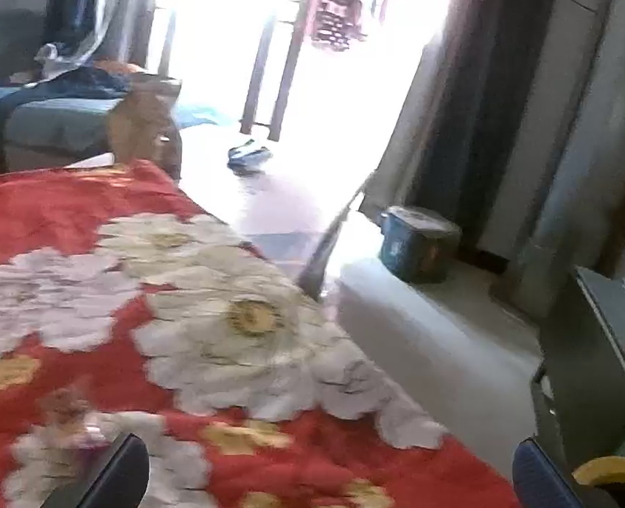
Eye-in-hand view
the small blue bin located at (415, 243) camera range - 1.83 m
estimated depth of the spot at pixel (476, 25) - 1.73 m
nearest to cam (the spot at pixel (252, 444)|the spot at pixel (498, 242)) - the spot at pixel (252, 444)
